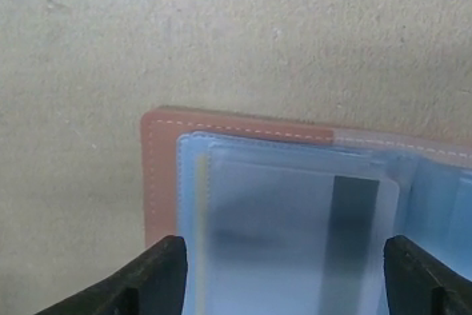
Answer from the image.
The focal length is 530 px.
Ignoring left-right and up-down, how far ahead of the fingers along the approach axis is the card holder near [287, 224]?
0.4 inches.
